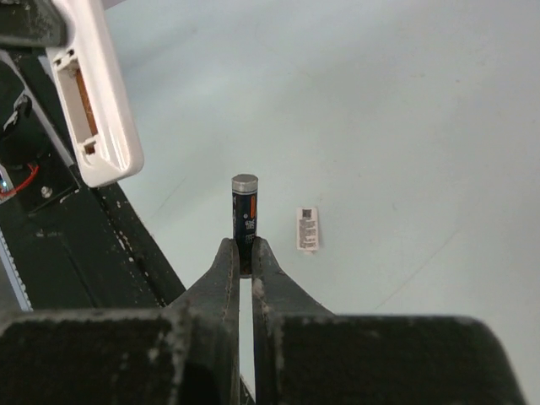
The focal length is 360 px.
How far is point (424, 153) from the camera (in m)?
0.443
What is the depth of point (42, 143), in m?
0.486
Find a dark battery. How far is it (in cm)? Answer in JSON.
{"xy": [244, 181], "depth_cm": 13.0}
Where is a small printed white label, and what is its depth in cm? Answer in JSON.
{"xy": [306, 217], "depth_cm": 41.9}
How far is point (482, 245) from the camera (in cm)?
38.2
